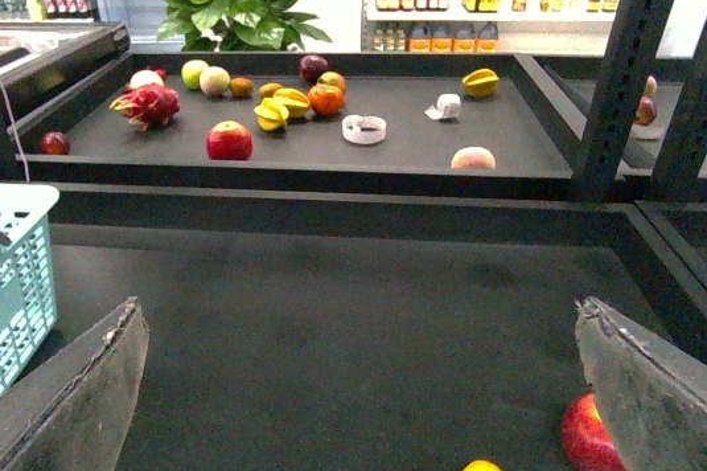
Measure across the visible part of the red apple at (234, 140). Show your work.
Physical size ~ 8.8 cm
Endpoints: (206, 140), (251, 140)
Size in pixels = 251 - 206 = 45 px
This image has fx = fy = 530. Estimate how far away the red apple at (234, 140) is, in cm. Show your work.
Distance = focal length * physical size / size in pixels = 530 * 8.8 / 45 = 103.6 cm
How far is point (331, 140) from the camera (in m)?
1.157
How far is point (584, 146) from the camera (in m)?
0.802
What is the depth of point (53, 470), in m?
0.070
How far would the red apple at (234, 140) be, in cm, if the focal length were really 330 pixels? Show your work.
Distance = focal length * physical size / size in pixels = 330 * 8.8 / 45 = 64.5 cm
